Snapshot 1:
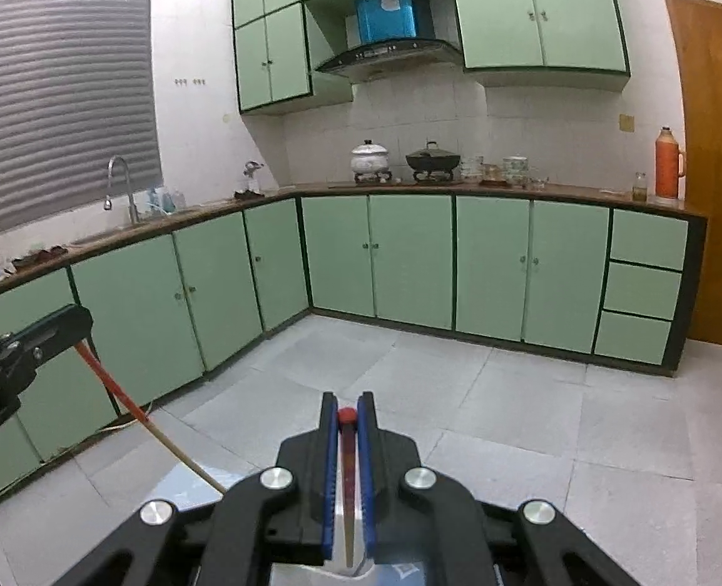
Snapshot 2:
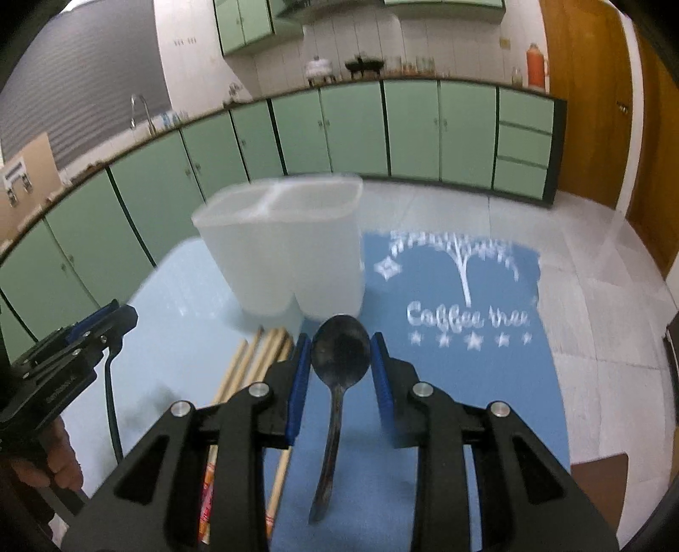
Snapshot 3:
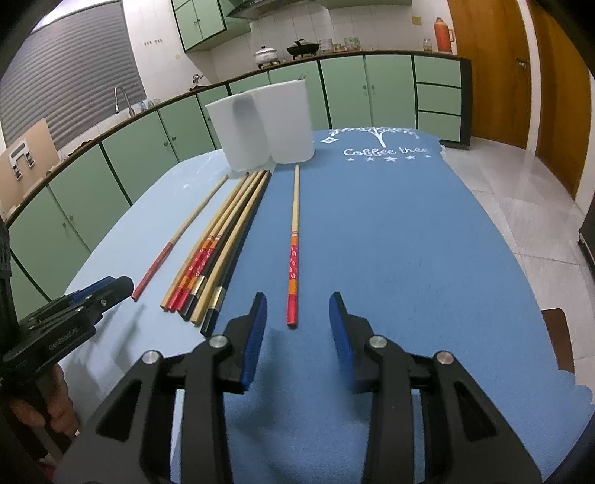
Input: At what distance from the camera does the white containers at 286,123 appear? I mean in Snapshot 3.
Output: About 0.9 feet
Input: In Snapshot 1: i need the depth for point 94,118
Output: About 5.0 feet
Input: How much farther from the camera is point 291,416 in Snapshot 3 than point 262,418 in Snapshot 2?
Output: 0.1 feet
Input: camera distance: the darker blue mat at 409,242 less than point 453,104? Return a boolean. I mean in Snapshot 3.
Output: True
